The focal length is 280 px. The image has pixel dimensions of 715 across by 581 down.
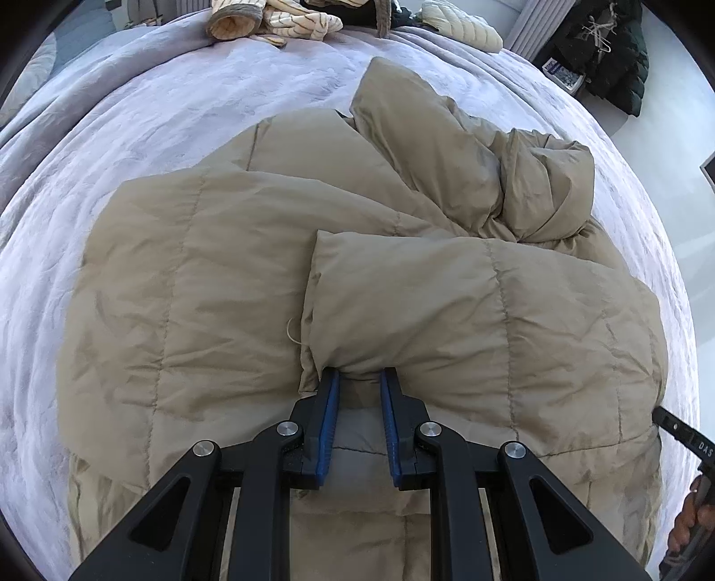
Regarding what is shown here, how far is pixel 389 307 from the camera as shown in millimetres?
114

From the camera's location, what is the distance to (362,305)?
113mm

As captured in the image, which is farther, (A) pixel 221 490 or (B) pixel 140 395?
(B) pixel 140 395

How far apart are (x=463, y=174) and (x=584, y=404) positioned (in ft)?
0.533

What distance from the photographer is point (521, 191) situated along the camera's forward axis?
167mm

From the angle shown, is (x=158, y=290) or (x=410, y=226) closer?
(x=158, y=290)

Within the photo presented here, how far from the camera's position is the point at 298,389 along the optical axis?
108 millimetres

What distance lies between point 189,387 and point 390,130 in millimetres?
177

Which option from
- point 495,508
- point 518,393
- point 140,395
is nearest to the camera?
point 495,508

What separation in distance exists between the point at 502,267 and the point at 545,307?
3.5 cm

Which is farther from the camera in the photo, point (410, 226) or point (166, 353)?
point (410, 226)

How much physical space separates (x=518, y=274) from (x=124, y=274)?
0.208 meters

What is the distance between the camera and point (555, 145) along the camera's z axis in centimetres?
18.7

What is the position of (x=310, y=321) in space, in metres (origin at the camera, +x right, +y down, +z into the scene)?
(-0.021, 0.008, 0.111)

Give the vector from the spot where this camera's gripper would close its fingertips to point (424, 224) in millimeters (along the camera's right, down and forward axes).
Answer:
(33, -76, 10)

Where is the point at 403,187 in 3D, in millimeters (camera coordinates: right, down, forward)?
(23, -65, 148)

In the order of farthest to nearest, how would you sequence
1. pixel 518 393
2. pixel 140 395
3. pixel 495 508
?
1. pixel 518 393
2. pixel 140 395
3. pixel 495 508

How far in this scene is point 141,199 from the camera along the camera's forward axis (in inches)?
4.18

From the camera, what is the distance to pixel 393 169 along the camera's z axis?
0.150 metres

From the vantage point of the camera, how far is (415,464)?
0.069 metres

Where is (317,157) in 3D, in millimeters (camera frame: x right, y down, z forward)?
(-24, -79, 135)

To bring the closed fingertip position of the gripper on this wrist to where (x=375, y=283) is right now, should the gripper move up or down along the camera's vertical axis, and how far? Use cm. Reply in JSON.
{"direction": "up", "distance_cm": 4.3}

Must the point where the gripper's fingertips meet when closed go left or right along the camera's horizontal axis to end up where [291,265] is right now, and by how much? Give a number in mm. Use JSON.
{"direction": "left", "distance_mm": 29}

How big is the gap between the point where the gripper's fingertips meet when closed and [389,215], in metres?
0.079

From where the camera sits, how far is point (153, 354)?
0.302 feet

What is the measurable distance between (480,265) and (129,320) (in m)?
0.175

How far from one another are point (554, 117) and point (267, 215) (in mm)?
665
